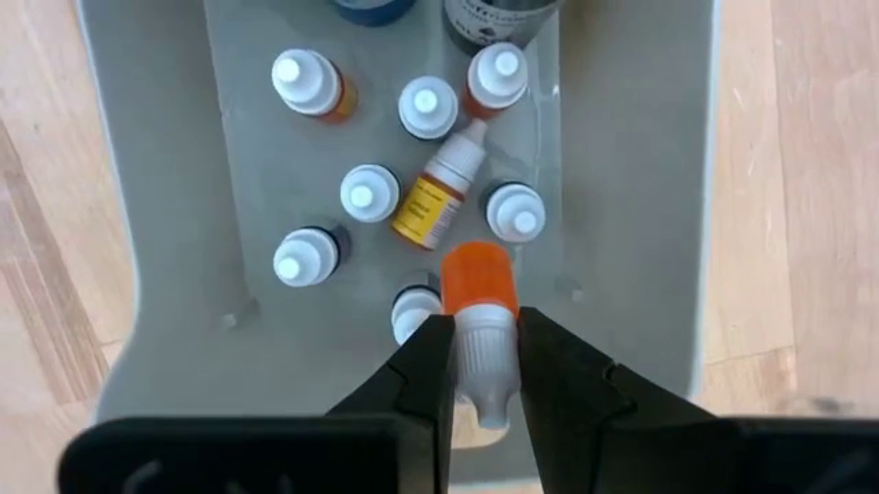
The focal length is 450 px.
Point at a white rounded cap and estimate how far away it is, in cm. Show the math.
Pixel: (371, 185)
Edge pixels: (370, 165), (370, 221)
Span in the image = 221 − 165 = 56 px
Actual span ≈ 1.6 cm
Distance = focal length × actual span ÷ span in the image = 450 × 1.6 ÷ 56 = 12.9 cm
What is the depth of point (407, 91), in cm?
12.5
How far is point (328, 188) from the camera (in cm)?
16.6
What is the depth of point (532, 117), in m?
0.16
